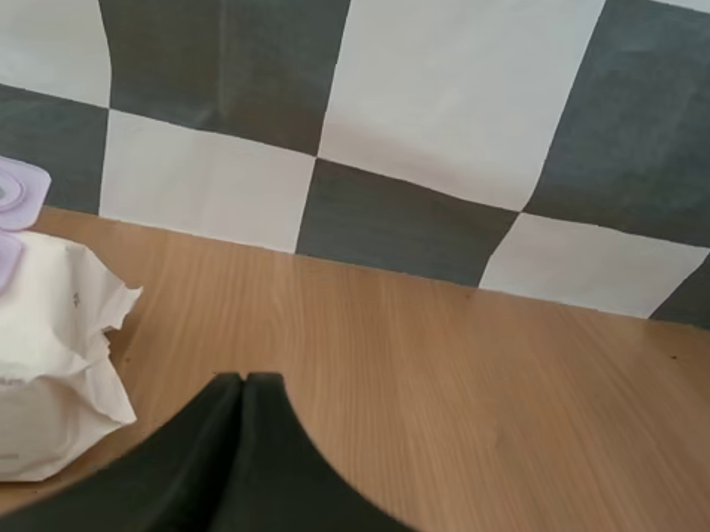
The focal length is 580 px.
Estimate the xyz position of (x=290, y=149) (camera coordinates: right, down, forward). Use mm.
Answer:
(-48, -86, 420)

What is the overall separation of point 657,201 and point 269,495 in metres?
0.451

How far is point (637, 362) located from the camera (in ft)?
1.523

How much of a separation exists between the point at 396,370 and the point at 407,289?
0.333 ft

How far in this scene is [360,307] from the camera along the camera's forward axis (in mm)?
425

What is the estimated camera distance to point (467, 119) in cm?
39.9

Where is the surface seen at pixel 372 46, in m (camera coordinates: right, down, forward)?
(0.011, -0.140, 0.363)

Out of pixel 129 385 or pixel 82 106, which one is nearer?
pixel 129 385

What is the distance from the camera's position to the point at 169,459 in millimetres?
76

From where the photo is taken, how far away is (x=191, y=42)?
36.5 cm

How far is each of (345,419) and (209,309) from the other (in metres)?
0.117

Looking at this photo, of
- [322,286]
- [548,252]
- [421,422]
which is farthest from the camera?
[548,252]

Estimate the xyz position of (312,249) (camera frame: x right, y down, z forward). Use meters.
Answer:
(-0.035, -0.014, 0.467)

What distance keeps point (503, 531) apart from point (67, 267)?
0.247 m

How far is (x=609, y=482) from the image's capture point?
34.6cm

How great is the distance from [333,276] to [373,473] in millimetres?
181

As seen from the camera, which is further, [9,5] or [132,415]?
[9,5]

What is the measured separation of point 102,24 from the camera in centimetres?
36.2

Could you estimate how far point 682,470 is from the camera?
0.373 metres

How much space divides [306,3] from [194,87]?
0.329 feet

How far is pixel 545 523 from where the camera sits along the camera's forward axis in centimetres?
30.7

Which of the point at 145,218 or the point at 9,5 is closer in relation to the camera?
the point at 9,5

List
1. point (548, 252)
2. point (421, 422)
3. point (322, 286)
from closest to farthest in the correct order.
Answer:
point (421, 422)
point (322, 286)
point (548, 252)
